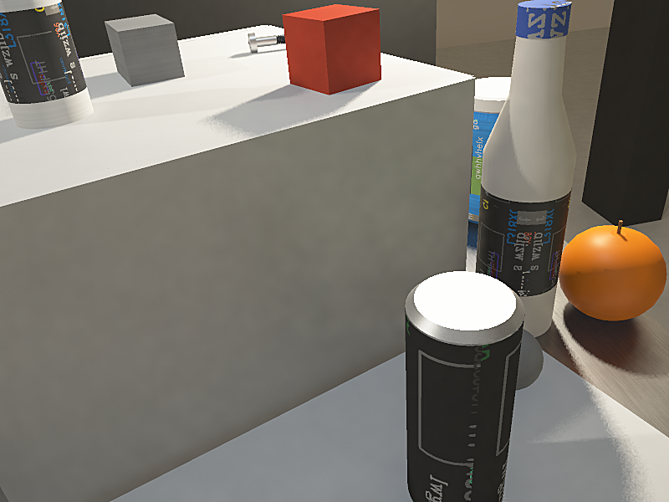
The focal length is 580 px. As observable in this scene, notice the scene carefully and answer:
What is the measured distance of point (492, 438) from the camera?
0.895 feet

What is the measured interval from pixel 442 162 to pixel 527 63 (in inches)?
3.03

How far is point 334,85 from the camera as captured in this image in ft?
1.15

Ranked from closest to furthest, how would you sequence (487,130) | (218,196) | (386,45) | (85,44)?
1. (218,196)
2. (487,130)
3. (85,44)
4. (386,45)

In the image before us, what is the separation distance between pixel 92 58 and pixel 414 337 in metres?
0.40

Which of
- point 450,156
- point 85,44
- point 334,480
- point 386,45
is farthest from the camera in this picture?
point 386,45

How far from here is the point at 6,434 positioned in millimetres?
287

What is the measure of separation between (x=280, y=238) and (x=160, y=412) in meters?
0.12

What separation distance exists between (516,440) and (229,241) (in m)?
0.21

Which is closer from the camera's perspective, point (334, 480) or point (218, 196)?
point (218, 196)

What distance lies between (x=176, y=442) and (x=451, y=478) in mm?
166

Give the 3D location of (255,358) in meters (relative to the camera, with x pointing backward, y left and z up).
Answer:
(-0.355, 0.049, -0.066)

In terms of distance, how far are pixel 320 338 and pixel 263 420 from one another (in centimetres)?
6.6

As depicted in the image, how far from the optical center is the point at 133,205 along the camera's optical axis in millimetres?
274

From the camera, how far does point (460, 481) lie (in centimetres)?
28.5

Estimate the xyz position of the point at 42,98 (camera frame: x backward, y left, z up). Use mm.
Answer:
(-327, 166, 87)

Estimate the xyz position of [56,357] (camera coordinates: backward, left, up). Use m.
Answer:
(-0.285, 0.137, -0.053)

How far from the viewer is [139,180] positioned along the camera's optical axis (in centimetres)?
27.1

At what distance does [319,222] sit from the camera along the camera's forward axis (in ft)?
1.11

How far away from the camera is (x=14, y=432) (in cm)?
28.9

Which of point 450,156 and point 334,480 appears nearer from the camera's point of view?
point 334,480

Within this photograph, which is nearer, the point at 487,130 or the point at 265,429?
the point at 265,429

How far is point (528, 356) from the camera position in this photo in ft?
1.20
